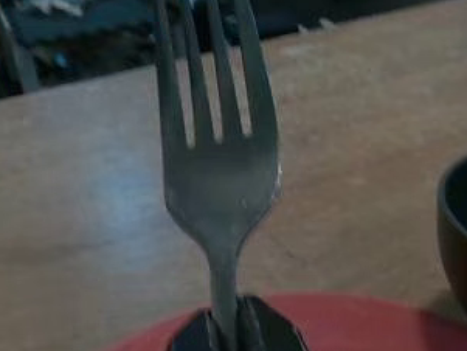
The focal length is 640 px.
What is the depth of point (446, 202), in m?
0.25
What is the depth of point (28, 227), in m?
0.35
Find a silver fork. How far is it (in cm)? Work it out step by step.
Location: (222, 179)
Edges: (164, 157), (277, 149)
Span in the image = √((277 - 164)² + (157 - 149)²) = 113 px
Physical span ≈ 2.3 cm
Depth = focal length · physical span / span in the image = 640 · 2.3 / 113 = 13.0 cm
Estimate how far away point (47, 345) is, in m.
0.28
